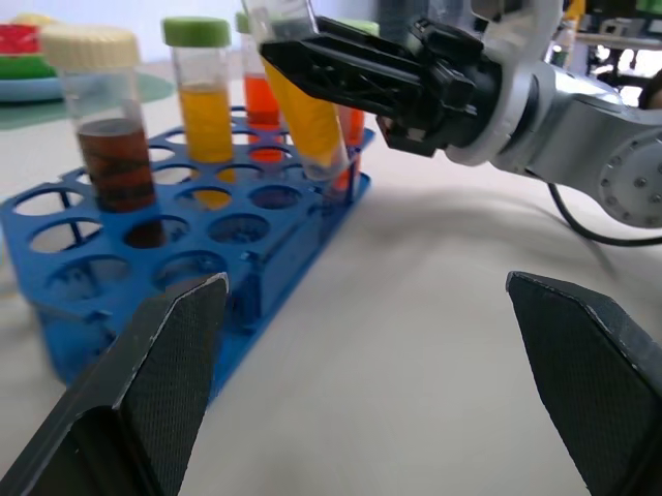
The camera sees the spot at pixel (584, 455) at a depth of seven centimetres.
The camera sees the spot at pixel (475, 202) at a depth of thirty-two centimetres.
The camera sees the spot at pixel (311, 469) at a depth of fourteen centimetres.
The camera sees the spot at pixel (525, 79) at a depth of nineteen centimetres.
